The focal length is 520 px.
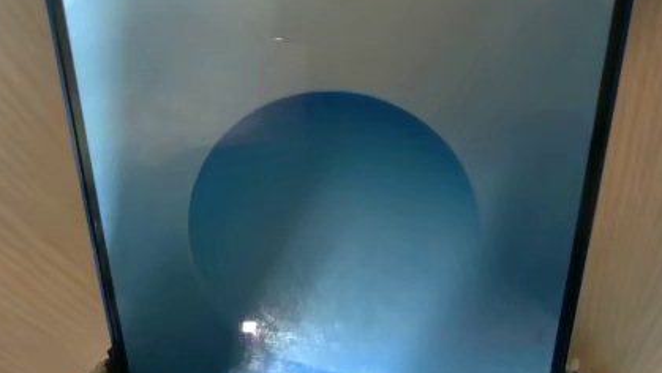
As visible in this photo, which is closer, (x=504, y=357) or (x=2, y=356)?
(x=504, y=357)

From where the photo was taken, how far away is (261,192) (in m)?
0.077

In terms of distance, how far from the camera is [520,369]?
85mm

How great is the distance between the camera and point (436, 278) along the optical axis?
3.17 inches

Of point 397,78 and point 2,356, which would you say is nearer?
point 397,78

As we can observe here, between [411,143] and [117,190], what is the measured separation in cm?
4.4

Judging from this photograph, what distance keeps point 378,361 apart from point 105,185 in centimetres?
5.2

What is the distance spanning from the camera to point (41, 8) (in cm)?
13.2

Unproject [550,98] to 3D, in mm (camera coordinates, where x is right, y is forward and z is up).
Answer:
(31, 72, 12)

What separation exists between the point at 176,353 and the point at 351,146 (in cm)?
4.6

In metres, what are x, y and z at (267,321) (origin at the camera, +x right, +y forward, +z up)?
(-0.010, 0.083, -0.022)

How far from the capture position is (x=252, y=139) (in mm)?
75

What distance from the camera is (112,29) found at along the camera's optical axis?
71mm

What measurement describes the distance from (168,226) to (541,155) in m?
0.057

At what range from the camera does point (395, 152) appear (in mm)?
75

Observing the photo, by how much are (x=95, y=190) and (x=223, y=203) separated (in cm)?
1.9

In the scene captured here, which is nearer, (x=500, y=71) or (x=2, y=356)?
(x=500, y=71)

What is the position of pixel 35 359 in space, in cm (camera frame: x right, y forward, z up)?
(-12.7, 21.7, -7.4)

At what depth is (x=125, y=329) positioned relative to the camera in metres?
0.085

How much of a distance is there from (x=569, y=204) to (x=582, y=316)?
33.0 cm

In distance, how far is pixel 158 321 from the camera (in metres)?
0.084
